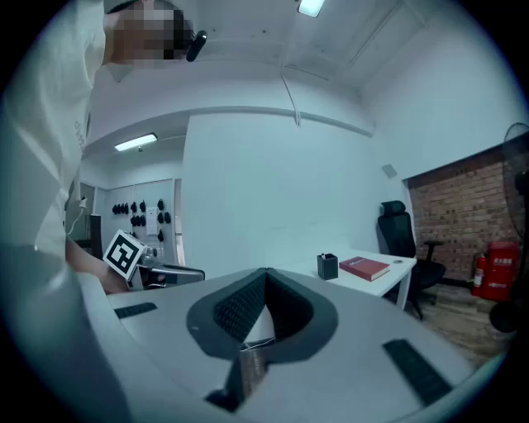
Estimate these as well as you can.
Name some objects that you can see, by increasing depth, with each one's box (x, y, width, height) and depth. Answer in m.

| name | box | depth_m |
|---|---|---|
| red book | [339, 257, 50, 25] | 0.464 |
| black pen holder | [317, 254, 21, 26] | 0.560 |

